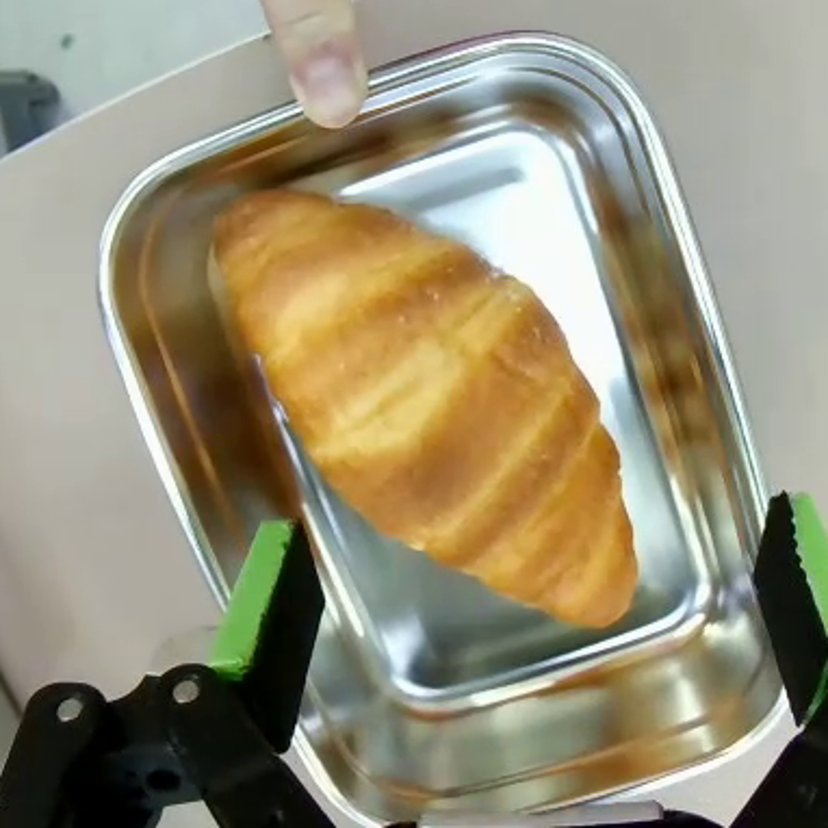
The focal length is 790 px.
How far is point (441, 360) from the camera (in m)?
0.175
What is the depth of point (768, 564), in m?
0.127
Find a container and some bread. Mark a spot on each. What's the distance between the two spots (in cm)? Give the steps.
Container: at (683, 352), depth ≈ 18.4 cm
Bread: at (428, 402), depth ≈ 17.5 cm
Offset in the image plane ≈ 6.1 cm
Depth offset = 18.4 − 17.5 = 0.9 cm
Distance = √(offset in the image plane² + depth offset²) = √(6.1² + 0.9²) = 6.2 cm
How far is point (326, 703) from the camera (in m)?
0.199
